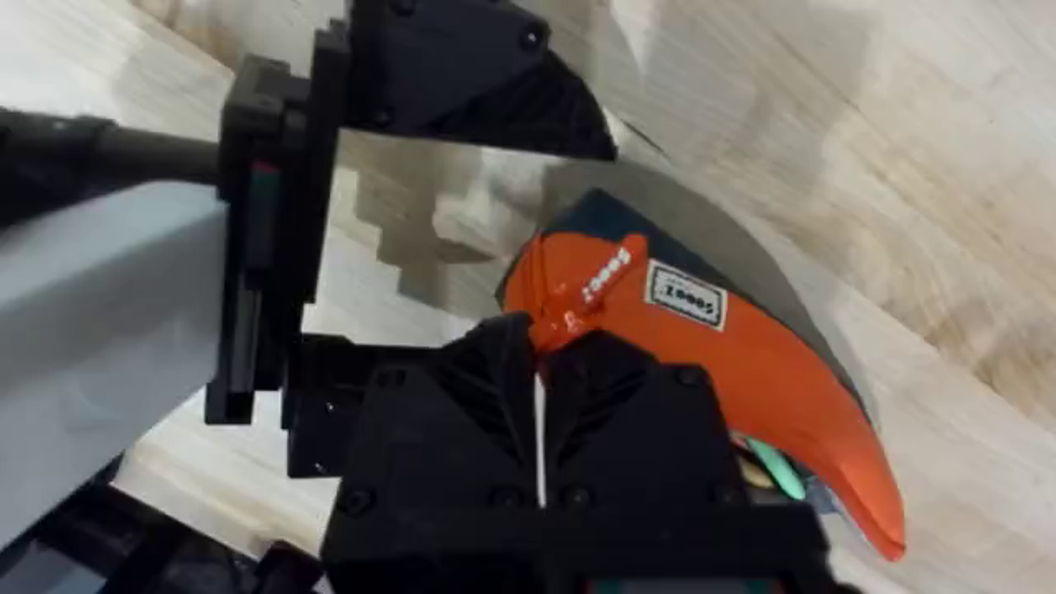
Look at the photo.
1. Estimate the actual length of the small white label @ column 677, row 291. In cm, please.
3.2 cm
2. What's the as-the-crow-flies distance from the small white label @ column 677, row 291 to the orange fabric @ column 786, row 403? In cm, please.
5.8 cm
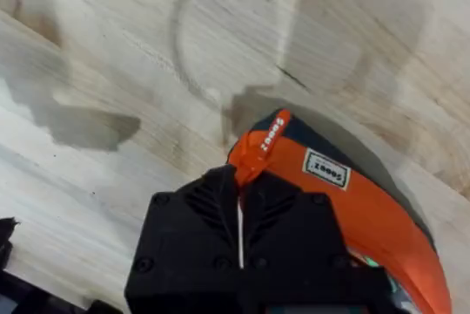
3. What's the as-the-crow-flies distance from the orange fabric @ column 382, row 234 to the small white label @ column 319, row 166? In cm, please.
6.3 cm
